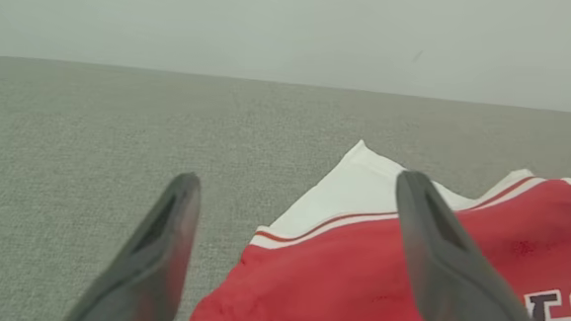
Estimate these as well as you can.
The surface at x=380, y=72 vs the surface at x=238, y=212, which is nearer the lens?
The surface at x=238, y=212
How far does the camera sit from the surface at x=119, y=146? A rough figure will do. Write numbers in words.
Three hundred thirty-three millimetres
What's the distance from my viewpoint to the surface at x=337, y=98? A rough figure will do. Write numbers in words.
Four hundred sixty millimetres
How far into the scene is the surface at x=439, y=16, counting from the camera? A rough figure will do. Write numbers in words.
Six hundred thirty-nine millimetres
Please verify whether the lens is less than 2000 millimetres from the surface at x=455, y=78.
Yes
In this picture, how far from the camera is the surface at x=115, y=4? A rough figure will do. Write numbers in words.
Six hundred fourteen millimetres
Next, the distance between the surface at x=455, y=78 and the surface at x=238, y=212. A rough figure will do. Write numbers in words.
Five hundred five millimetres
